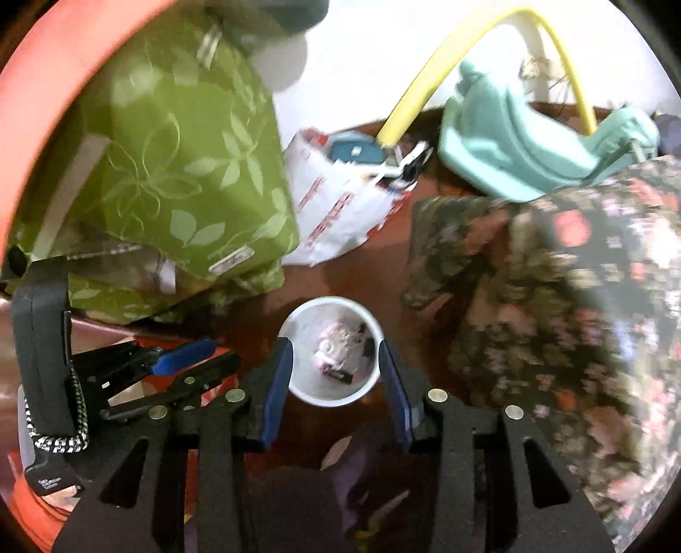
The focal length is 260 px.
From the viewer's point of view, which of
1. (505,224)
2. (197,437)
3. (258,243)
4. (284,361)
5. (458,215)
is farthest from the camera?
(258,243)

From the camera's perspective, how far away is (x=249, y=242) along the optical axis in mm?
283

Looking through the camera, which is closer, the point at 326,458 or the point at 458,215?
the point at 458,215

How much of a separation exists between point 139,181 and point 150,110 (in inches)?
2.37

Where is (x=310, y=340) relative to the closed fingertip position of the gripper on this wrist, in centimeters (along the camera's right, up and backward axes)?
(-5.0, -9.8, -45.2)

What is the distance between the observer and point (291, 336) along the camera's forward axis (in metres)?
0.480

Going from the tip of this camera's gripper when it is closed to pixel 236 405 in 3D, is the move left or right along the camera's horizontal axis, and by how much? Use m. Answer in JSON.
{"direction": "left", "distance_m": 0.031}

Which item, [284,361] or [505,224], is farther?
[505,224]

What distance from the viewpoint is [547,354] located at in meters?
0.141

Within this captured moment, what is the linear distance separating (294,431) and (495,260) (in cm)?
61.9

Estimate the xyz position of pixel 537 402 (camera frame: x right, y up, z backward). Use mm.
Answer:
(168, -99, -149)

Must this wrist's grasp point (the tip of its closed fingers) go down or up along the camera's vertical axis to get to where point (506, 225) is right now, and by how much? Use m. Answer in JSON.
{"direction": "up", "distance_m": 0.073}

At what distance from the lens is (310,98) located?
55.6 centimetres

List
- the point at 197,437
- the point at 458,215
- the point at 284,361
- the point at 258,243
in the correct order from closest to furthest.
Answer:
the point at 197,437 → the point at 284,361 → the point at 458,215 → the point at 258,243

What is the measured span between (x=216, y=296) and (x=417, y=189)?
0.606m

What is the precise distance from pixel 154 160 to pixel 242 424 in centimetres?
18.5

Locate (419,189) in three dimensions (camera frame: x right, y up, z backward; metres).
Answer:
(0.239, 0.254, -0.664)

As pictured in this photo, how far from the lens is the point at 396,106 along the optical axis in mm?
611

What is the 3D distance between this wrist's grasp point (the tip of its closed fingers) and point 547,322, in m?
0.146

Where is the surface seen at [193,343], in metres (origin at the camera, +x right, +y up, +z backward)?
(-0.107, -0.048, -0.179)

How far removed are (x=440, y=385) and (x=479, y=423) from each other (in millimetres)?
554

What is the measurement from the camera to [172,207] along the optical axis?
0.635ft

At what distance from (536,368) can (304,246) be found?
533 millimetres

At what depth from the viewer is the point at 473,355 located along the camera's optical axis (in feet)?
0.787

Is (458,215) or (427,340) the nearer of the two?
(458,215)

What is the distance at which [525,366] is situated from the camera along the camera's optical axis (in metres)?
0.166

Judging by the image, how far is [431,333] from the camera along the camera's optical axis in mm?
575
